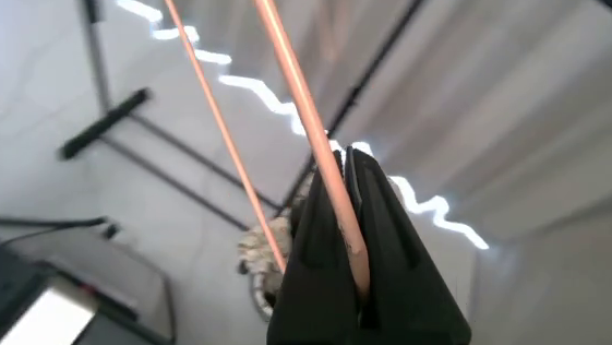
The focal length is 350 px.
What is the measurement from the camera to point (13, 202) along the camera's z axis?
3.621 ft

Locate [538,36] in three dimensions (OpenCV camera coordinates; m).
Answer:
(0.655, -0.383, 0.967)

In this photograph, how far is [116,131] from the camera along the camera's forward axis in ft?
4.372

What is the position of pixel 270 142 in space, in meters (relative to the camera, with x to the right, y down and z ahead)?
(-0.155, -0.130, 1.534)

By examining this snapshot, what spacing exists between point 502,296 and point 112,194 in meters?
1.527

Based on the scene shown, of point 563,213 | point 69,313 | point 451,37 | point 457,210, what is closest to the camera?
point 69,313

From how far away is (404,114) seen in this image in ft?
4.443

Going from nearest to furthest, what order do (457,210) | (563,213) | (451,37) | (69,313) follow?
(69,313) < (451,37) < (563,213) < (457,210)

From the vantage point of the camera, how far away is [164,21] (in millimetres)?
1595

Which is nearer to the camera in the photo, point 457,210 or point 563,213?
point 563,213

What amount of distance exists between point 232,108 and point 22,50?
2.672 feet

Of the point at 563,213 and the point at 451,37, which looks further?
the point at 563,213

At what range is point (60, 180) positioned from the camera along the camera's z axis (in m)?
1.186

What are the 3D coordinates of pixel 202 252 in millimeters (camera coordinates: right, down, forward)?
(-358, 277, 1234)

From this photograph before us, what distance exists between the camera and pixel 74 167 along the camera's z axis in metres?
1.223

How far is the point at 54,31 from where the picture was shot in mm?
1440

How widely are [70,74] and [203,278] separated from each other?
37.40 inches

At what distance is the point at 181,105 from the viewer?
1480 mm

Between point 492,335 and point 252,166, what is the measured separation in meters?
1.144

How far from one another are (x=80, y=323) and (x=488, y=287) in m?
1.571

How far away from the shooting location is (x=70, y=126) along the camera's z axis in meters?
1.284

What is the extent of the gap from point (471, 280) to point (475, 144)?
2.171ft

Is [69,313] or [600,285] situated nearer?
[69,313]
